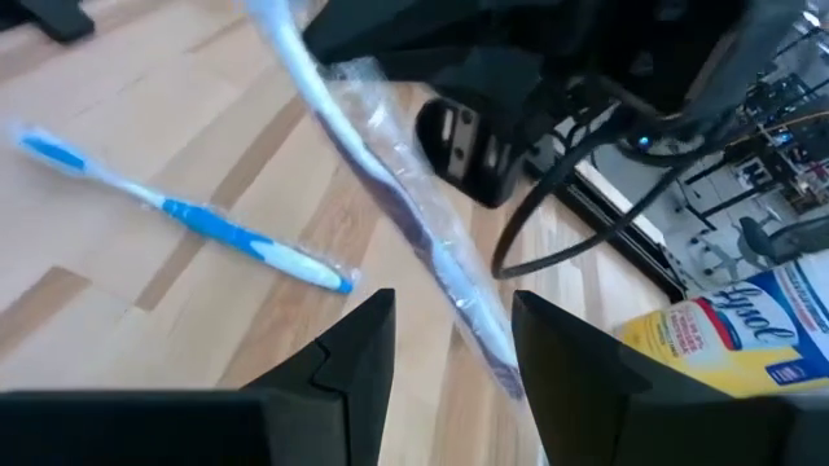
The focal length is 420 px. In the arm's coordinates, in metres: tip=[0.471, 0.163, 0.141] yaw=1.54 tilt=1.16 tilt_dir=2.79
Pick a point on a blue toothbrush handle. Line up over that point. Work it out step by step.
Blue toothbrush handle: at (280, 256)
Where the gripper would land: (251, 431)
Offset right in the picture ≈ -0.011 m (as if seen from straight overhead; perspective puts the point's pixel right of the landing spot)
Offset up in the picture ≈ 0.093 m
Picture right, in the arm's axes = (cos(yaw), sin(yaw)) = (cos(1.54), sin(1.54)) = (0.031, 1.000)
Picture up, in the arm's axes = (-sin(yaw), cos(yaw)) = (-1.000, 0.031)
Move = offset right × picture right + offset up × picture up = -0.011 × (0.031, 1.000) + 0.093 × (-1.000, 0.031) = (-0.093, -0.008) m
New position = tip + move = (0.471, 0.163) + (-0.093, -0.008) = (0.378, 0.155) m
Length of the move = √((-0.093)² + (-0.008)²) = 0.093 m
Lined up before the move (within 0.02 m)? 0.093 ≥ 0.02, so no
